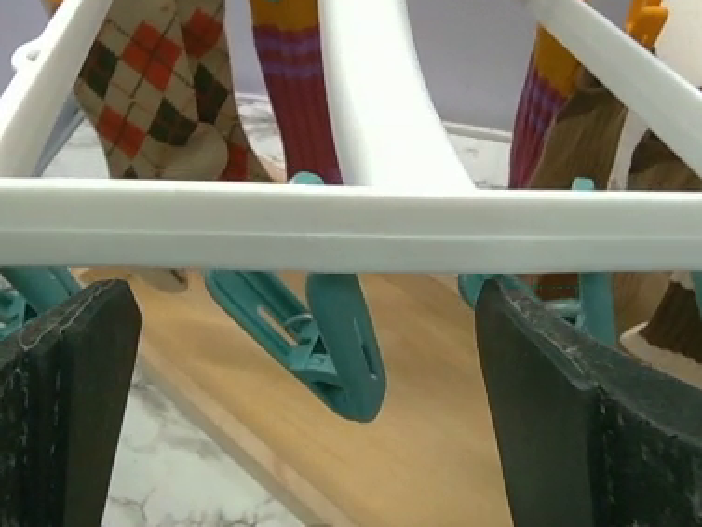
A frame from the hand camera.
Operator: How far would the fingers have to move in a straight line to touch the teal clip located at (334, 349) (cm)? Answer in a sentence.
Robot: The teal clip located at (334, 349) is located 1.5 cm from the end effector's fingertips.
